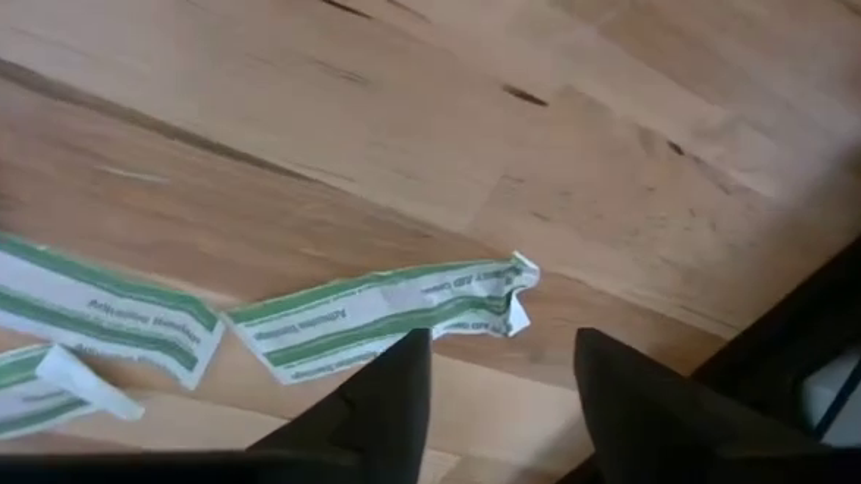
which way vertically in the image should the gripper go to move toward the green strip seen at (5, 242), down or up?
A. up
B. down
A
Compared with the green-and-white strip seen at (317, 330), which side is the green strip seen at (5, 242) on in the image, left or right?
A. left
B. right
A
Measured from the green-and-white strip seen at (317, 330), is the green strip seen at (5, 242) up or down in the camera frame?
A. up
B. down
A
